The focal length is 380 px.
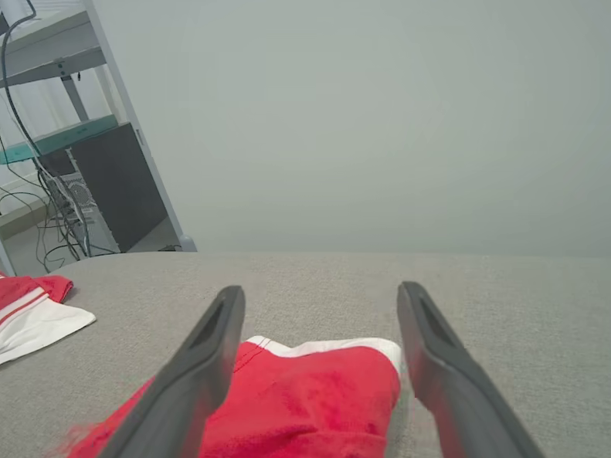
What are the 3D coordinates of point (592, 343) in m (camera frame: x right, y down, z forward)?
(0.193, 0.076, 0.242)

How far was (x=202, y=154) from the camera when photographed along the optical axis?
0.82 metres

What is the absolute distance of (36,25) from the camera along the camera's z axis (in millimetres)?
865

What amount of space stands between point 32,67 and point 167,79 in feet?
1.62

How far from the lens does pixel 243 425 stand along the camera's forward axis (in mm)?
177

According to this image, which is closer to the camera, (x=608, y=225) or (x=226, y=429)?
(x=226, y=429)

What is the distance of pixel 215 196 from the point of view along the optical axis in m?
0.86

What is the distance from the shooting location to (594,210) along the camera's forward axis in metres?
0.56

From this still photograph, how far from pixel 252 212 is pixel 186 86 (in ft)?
0.90

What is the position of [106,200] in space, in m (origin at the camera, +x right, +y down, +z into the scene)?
(-0.786, -0.110, 1.545)

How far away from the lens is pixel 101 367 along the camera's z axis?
321mm

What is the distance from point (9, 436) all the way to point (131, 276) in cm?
24.9

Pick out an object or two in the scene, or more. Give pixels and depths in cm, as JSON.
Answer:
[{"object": "dark computer case", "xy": [120, 184], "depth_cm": 166.3}]

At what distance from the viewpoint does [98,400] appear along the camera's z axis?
286 mm

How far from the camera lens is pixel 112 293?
0.46 meters

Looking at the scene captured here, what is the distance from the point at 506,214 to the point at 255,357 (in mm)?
524

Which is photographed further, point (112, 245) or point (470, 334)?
point (112, 245)

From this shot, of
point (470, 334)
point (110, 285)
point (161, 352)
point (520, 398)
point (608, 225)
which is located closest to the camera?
point (520, 398)
